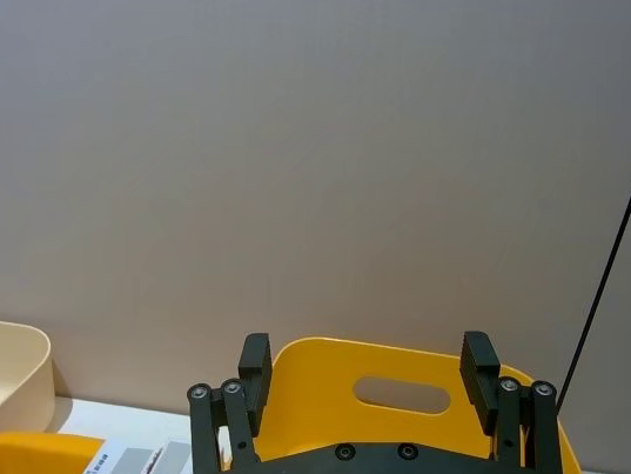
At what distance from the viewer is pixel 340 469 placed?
4.49 inches

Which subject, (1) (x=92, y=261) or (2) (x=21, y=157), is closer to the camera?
(2) (x=21, y=157)

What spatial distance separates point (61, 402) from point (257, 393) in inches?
15.81

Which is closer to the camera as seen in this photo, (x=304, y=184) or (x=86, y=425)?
(x=304, y=184)

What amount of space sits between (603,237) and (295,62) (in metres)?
0.251

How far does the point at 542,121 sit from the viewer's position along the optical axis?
302mm

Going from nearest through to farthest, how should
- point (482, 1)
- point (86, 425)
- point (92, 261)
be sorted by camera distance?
point (482, 1) < point (92, 261) < point (86, 425)

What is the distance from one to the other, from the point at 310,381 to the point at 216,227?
0.147m

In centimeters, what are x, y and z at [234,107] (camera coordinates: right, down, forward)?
(-5.7, -9.1, 33.1)

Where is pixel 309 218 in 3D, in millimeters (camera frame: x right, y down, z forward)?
(-4, -14, 353)

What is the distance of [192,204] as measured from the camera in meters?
0.365

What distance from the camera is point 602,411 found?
378 mm

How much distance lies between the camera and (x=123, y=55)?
1.083 feet

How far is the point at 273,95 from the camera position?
32.4 centimetres

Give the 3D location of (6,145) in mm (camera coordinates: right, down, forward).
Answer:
(-239, -71, 370)

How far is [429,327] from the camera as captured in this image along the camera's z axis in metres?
0.373

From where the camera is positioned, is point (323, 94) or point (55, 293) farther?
point (55, 293)

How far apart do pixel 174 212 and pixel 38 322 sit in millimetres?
187

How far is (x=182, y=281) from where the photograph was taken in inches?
15.48

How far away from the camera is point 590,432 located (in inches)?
15.29

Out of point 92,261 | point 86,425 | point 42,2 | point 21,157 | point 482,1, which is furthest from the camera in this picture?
point 86,425

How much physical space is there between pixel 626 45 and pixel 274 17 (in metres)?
0.222

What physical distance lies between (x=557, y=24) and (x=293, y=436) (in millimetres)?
363
